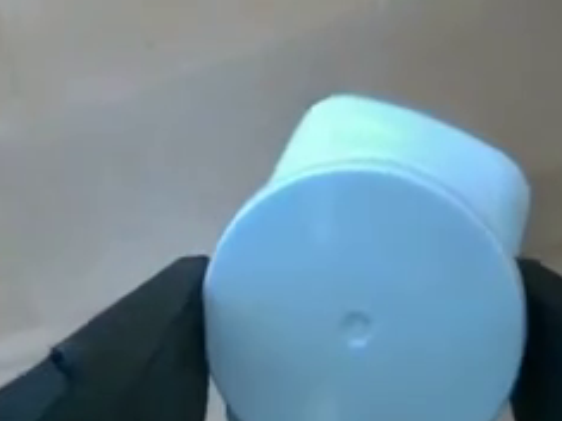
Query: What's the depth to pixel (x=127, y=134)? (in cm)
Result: 18.7 cm.
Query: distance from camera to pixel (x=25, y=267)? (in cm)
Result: 20.0 cm.
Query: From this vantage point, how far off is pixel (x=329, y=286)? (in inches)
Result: 3.6 in.
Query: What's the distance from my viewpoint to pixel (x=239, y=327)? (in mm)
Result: 95 mm.
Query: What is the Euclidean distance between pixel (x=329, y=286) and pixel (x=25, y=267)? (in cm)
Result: 12.9 cm.
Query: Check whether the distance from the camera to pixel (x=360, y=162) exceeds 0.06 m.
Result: Yes.
